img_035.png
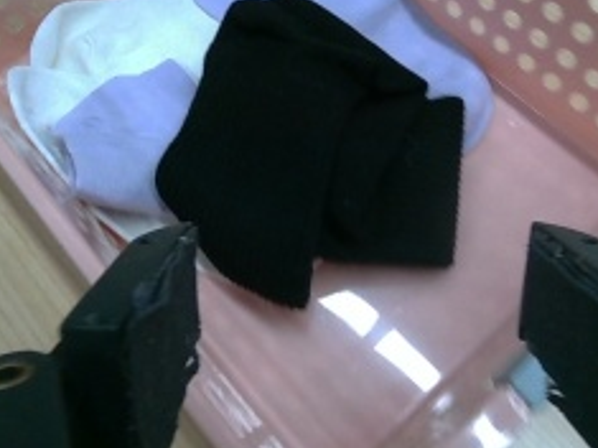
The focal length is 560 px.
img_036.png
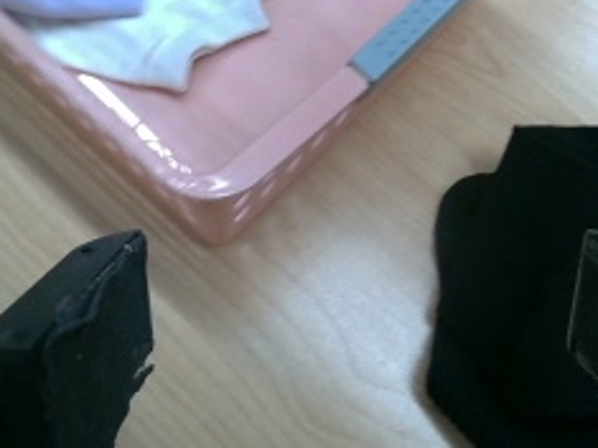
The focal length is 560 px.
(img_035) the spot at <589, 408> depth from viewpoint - 0.08 m
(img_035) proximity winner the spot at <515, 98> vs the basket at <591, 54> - the basket at <591, 54>
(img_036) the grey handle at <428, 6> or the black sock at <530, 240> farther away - the black sock
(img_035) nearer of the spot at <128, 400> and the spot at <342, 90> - the spot at <128, 400>
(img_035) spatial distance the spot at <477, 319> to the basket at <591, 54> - 0.12 m
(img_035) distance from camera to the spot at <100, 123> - 0.26 m
